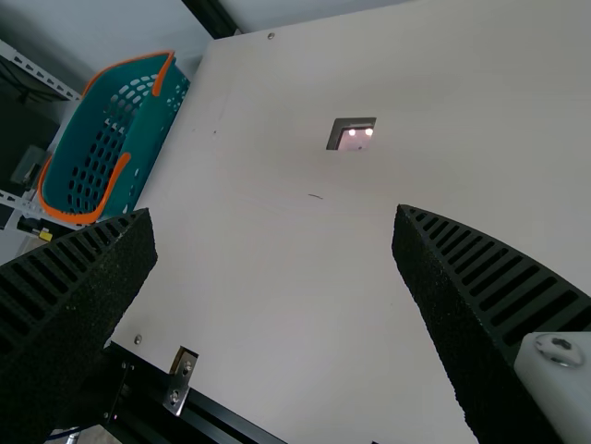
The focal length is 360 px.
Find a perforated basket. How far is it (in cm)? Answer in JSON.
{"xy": [149, 143], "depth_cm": 68.3}
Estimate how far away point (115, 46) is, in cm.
100.4
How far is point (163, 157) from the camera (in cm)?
68.7
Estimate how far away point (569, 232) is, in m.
0.329
